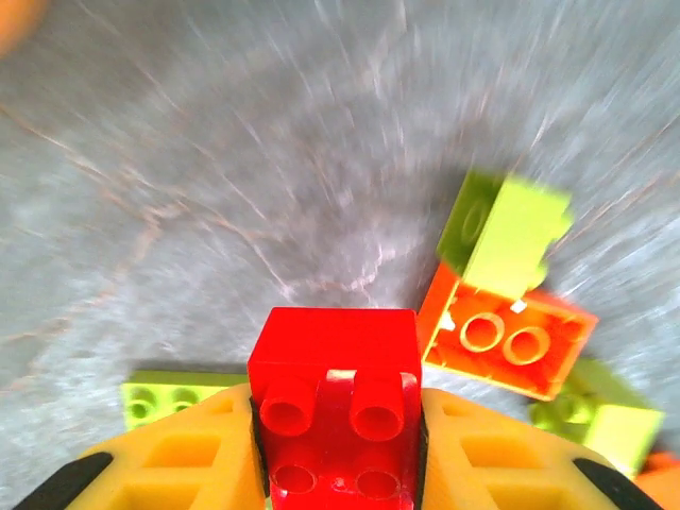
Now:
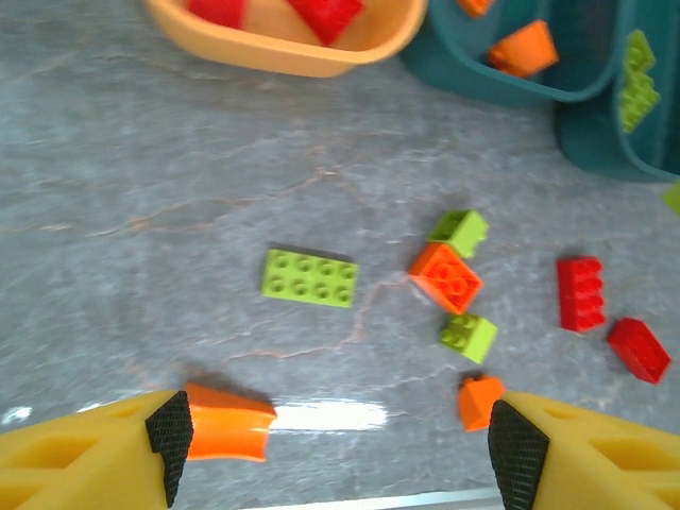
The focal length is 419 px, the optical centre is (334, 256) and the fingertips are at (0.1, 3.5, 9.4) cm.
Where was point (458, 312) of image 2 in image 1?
[546, 397]
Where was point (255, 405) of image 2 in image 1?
out of view
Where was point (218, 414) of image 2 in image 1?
out of view
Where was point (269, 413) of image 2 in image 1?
out of view
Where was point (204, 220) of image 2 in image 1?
[17, 373]
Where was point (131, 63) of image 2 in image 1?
out of view
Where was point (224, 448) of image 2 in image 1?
out of view
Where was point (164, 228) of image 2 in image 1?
out of view
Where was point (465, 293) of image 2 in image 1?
[554, 352]
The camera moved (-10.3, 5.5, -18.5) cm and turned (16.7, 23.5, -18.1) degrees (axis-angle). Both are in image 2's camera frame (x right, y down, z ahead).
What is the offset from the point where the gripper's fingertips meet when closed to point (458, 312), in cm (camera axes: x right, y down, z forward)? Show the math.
In image 1: (546, 397)
Lens distortion: small
With the camera's turn undone = (546, 397) rotated by (-16.7, -23.5, 18.1) degrees = (302, 568)
Disparity in y = 568 - 312 = 256 px
Pixels from centre = 568 - 256 = 312 px
Depth = (focal length * move down - pixels from centre * move ahead) / disparity = (419 * 5.5 - 312 * (-18.5)) / 256 = (2304.5 - (-5772)) / 256 = 8076.5 / 256 = 31.5 cm
Right of the camera = (x - centre x) * depth / focal length = (458 - 334) * 31.5 / 419 = 9.3 cm
Down from the camera = (y - centre y) * depth / focal length = (312 - 256) * 31.5 / 419 = 4.2 cm
From the fingertips = (right, down, depth) - fingertips = (9.3, 4.2, 31.5) - (0.1, 3.5, 9.4) = (9.2, 0.7, 22.1) cm
Is that point where the fingertips would close? no
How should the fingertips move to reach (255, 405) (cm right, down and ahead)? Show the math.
In image 1: out of view, so can't triangulate
Depth ~ 27.7 cm
Right of the camera = (x - centre x) * depth / focal length = (255 - 334) * 27.7 / 419 = -5.2 cm
Down from the camera = (y - centre y) * depth / focal length = (405 - 256) * 27.7 / 419 = 9.9 cm
From the fingertips = (right, down, depth) - fingertips = (-5.2, 9.9, 27.7) - (0.1, 3.5, 9.4) = (-5.3, 6.4, 18.3) cm
Is that point where the fingertips would close? no
